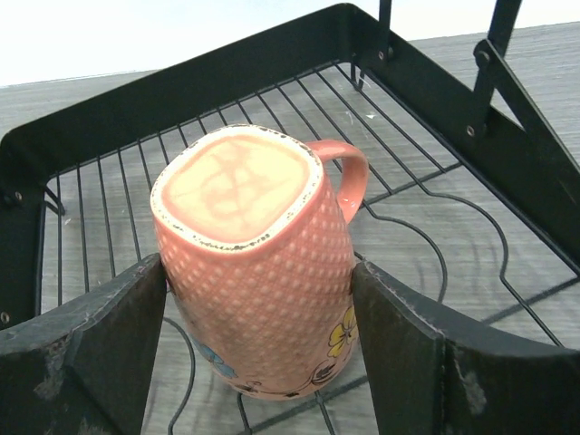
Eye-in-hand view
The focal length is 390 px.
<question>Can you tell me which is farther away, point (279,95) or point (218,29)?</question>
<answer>Point (218,29)</answer>
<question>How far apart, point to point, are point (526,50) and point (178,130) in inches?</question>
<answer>Approximately 11.9 inches</answer>
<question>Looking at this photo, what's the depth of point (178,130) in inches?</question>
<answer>Approximately 12.5 inches</answer>
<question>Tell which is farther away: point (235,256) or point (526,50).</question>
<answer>Point (526,50)</answer>
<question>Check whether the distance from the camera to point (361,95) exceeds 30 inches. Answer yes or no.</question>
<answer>No</answer>
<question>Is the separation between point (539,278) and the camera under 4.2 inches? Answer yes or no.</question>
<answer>No</answer>
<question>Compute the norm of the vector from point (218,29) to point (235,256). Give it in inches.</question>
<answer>Approximately 15.1 inches</answer>
